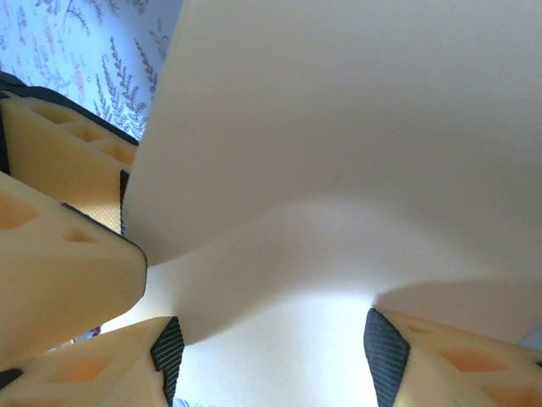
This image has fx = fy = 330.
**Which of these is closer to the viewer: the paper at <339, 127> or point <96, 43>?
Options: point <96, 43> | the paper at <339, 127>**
the paper at <339, 127>

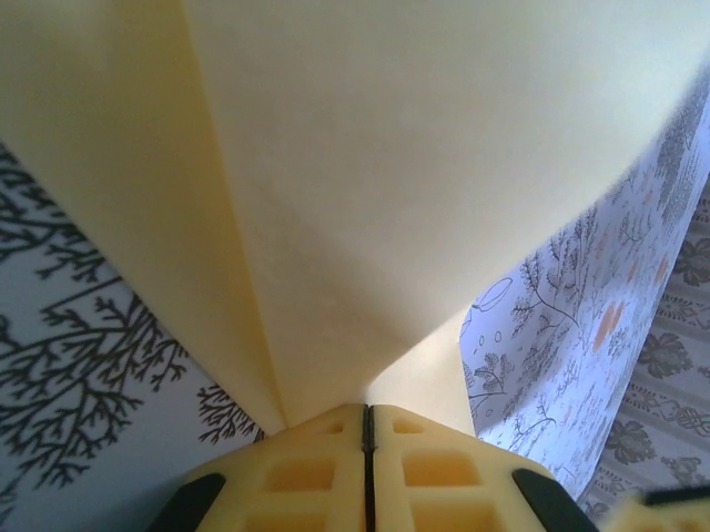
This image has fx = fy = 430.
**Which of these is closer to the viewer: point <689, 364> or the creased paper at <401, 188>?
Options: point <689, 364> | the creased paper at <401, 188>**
the creased paper at <401, 188>

